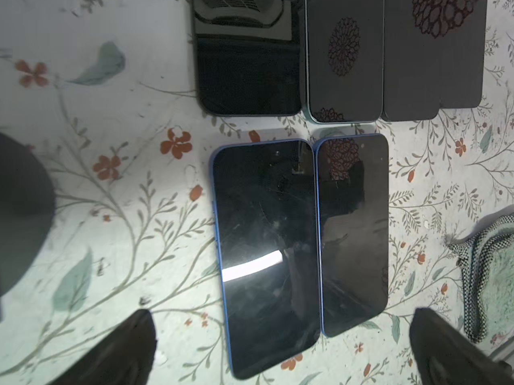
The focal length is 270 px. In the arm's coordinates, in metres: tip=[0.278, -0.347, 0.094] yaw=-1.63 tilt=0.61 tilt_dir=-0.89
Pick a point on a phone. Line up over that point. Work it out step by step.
Phone: at (265, 209)
Going straight down, the gripper lands at: (221, 249)
Gap right in the image ~ 0.029 m
Gap up in the image ~ 0.021 m
Image right, in the arm's axes = (cos(yaw), sin(yaw)) = (cos(-1.63), sin(-1.63)) = (-0.059, -0.998)
Image up, in the arm's axes = (-sin(yaw), cos(yaw)) = (0.998, -0.059)
Move = gap right * image right + gap up * image up = 0.029 * (-0.059, -0.998) + 0.021 * (0.998, -0.059) = (0.019, -0.030) m
New position = tip + move = (0.278, -0.347) + (0.019, -0.030) = (0.297, -0.377) m
Length of the move = sqrt(0.019**2 + (-0.030)**2) = 0.036 m
Lined up already (within 0.02 m)? 0.036 >= 0.02, so no
